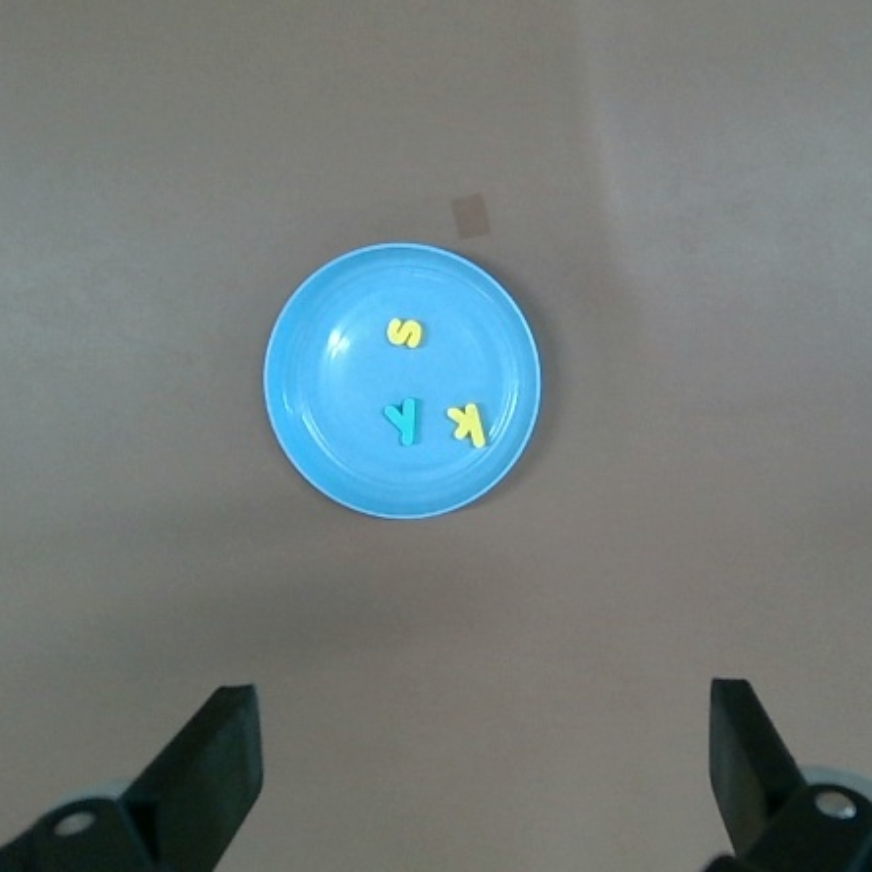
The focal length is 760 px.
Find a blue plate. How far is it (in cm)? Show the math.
Position in the image: (370, 391)
Endpoints: (266, 381), (539, 381)
Span in pixels = 539 - 266 = 273 px
Actual span ≈ 19.6 cm
Distance = focal length * actual span / span in pixels = 760 * 19.6 / 273 = 54.6 cm
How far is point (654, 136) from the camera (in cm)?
55.3
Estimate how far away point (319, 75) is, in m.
0.548
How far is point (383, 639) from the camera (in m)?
0.587
